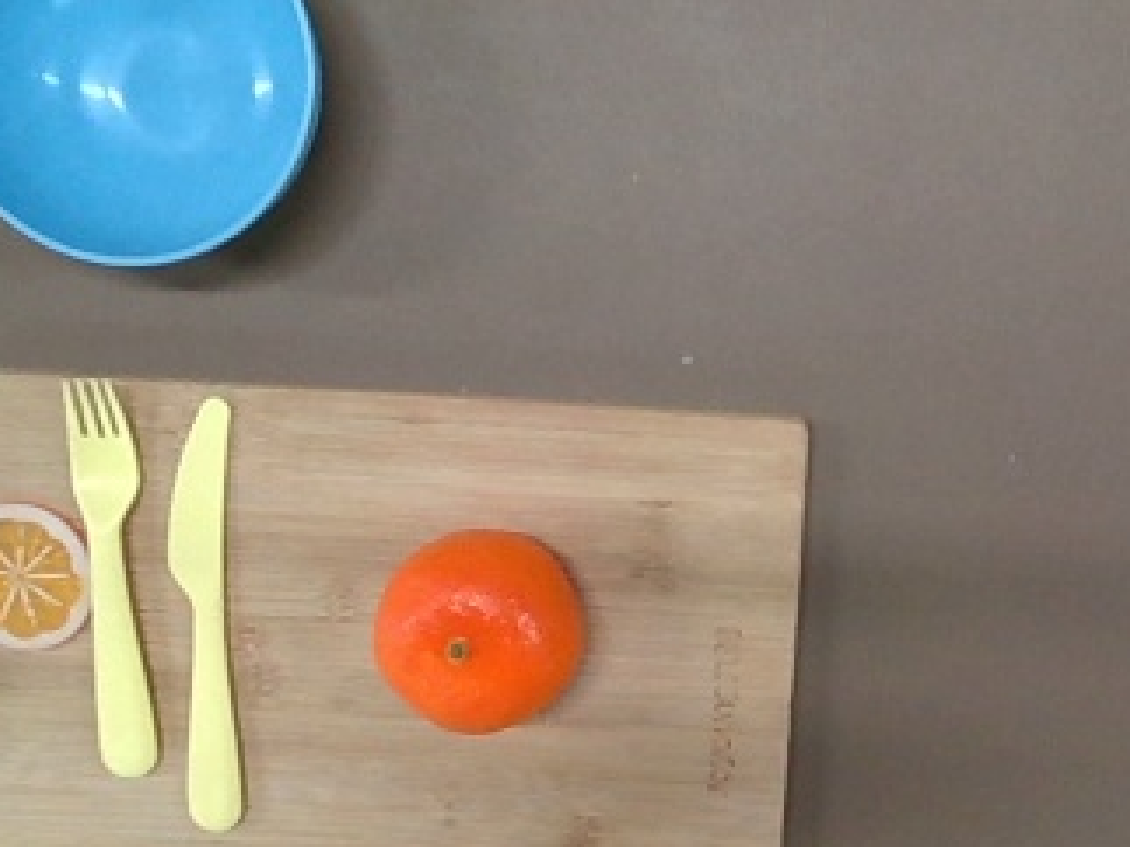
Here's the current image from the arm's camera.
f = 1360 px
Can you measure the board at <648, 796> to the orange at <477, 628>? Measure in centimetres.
~11.7 centimetres
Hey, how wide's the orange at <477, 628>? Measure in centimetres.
Best guess: 7.5 centimetres.
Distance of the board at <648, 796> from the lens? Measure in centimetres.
That's 55.1 centimetres.
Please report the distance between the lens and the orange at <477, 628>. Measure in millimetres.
The camera is 480 millimetres from the orange at <477, 628>.
